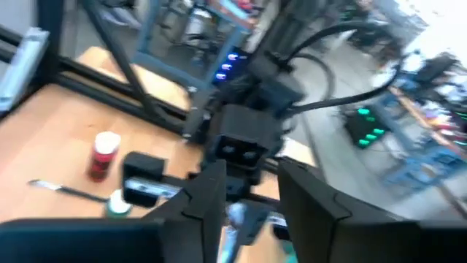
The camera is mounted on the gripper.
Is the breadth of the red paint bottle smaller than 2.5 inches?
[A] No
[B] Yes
B
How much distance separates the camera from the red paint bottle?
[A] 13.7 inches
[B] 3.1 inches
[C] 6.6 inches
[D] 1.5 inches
A
